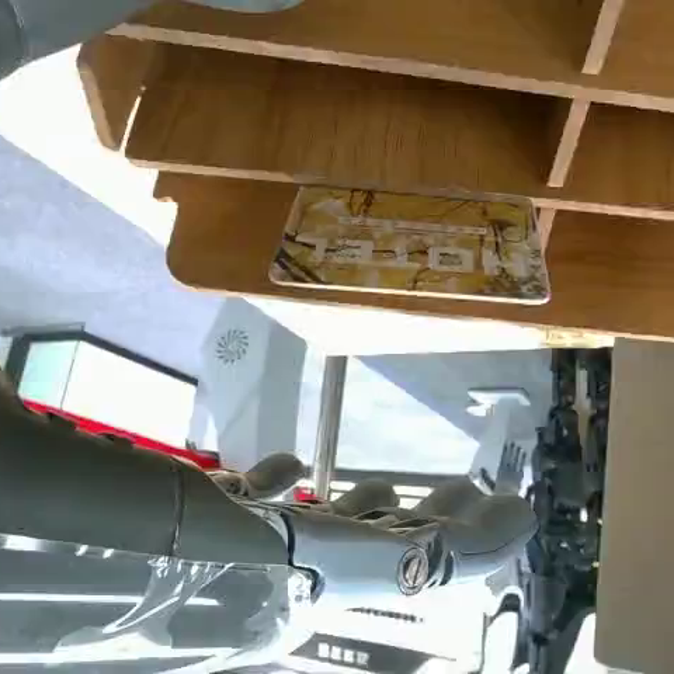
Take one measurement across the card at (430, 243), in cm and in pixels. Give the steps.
Physical size ≈ 5.7 cm
Edge pixels: (283, 233), (540, 251)
Size in pixels = √((540 − 283)² + (251 − 233)²) = 258 px
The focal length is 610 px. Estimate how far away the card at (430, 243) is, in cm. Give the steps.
Distance from the camera = focal length × physical size ÷ size in pixels = 610 × 5.7 ÷ 258 = 13.5 cm
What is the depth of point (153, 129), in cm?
14.9
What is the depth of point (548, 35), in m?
0.125
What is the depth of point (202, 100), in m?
0.153
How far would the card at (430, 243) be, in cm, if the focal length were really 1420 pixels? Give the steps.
Distance from the camera = focal length × physical size ÷ size in pixels = 1420 × 5.7 ÷ 258 = 31.4 cm
